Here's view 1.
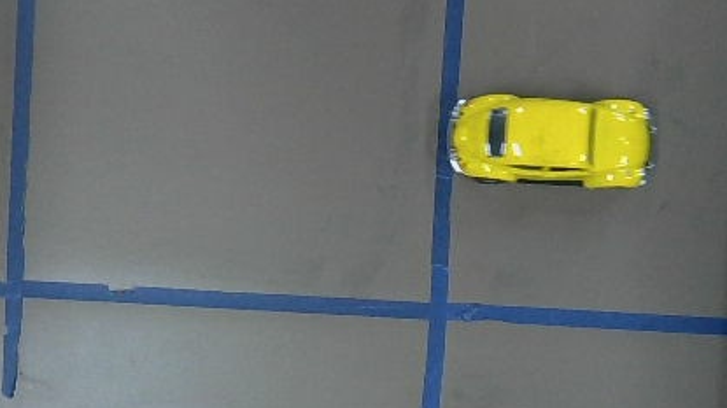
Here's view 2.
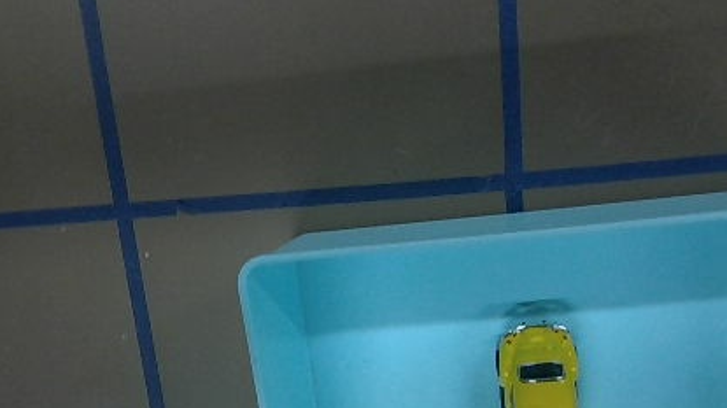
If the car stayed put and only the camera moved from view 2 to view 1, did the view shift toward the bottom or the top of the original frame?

The bottom

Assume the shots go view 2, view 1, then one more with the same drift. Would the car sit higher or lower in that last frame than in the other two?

Higher

